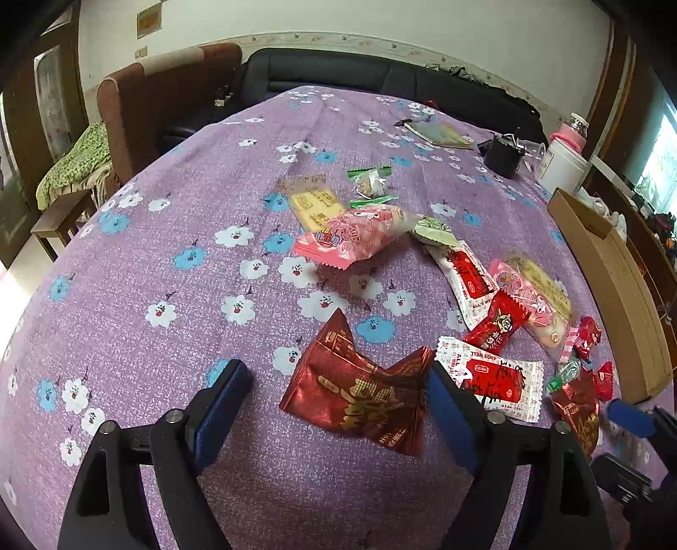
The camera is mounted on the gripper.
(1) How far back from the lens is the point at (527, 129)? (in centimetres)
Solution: That's 96.2 centimetres.
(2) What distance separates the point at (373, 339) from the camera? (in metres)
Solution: Approximately 0.139 metres.
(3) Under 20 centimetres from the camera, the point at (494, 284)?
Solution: yes
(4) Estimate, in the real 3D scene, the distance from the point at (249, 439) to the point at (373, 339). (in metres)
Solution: The distance is about 0.082 metres.
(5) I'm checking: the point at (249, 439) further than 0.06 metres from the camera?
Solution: yes
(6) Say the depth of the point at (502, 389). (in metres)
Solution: 0.114 metres.
